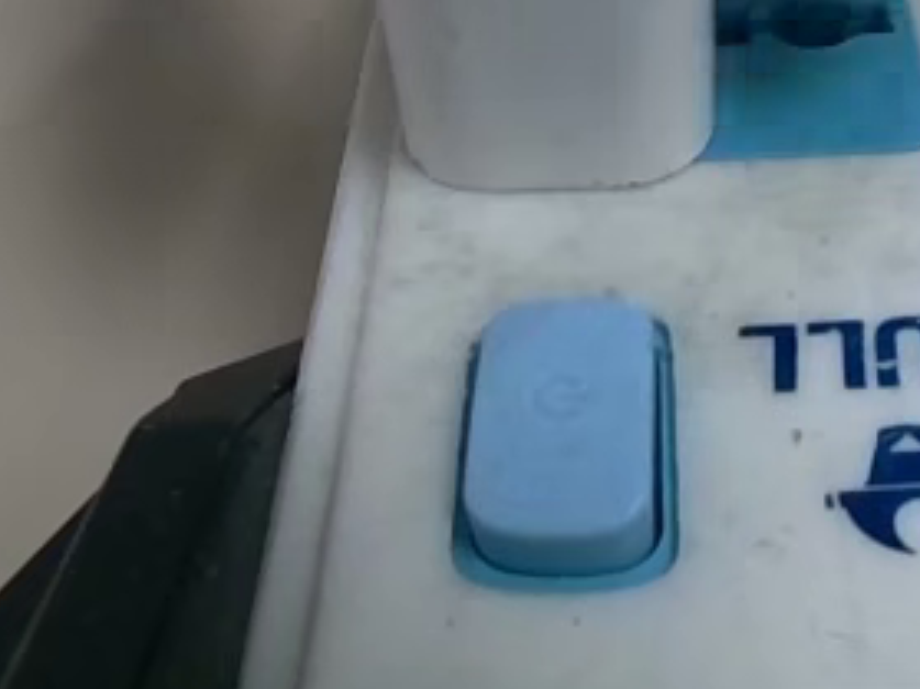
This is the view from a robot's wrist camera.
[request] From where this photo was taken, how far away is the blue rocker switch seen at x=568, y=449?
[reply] 0.075 meters
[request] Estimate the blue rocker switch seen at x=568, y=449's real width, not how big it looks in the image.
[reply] 0.012 meters
